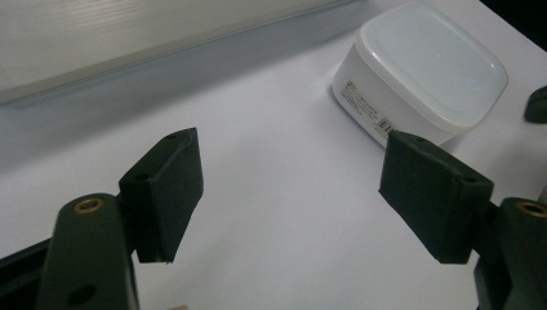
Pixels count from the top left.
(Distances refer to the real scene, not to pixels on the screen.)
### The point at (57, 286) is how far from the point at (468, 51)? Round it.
30 centimeters

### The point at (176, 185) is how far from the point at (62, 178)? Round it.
13 centimeters

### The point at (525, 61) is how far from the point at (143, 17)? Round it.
51 centimeters

